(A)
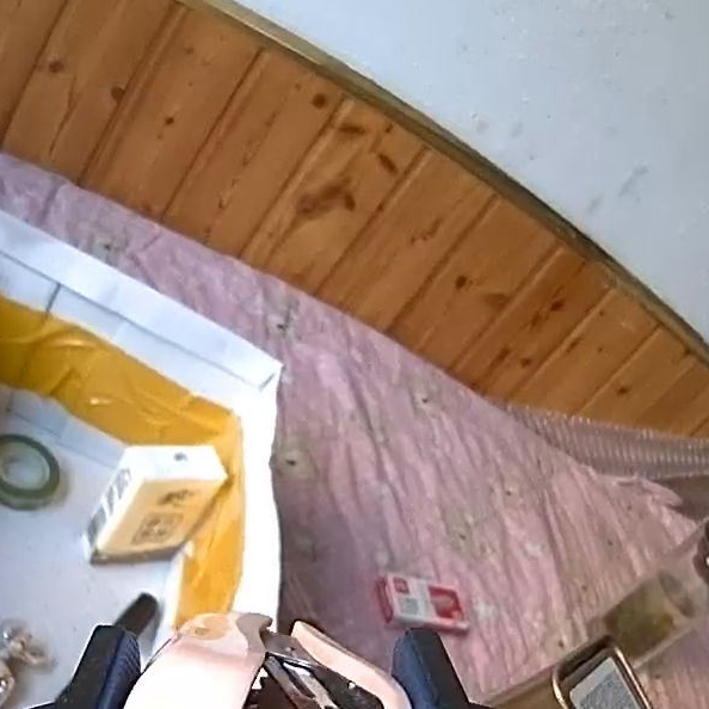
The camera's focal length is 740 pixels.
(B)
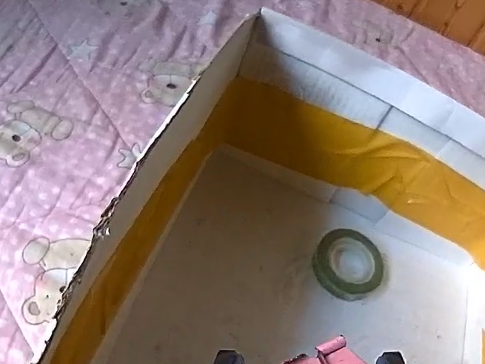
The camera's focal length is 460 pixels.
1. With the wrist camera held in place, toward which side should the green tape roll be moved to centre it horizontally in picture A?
Right
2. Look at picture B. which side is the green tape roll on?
Right
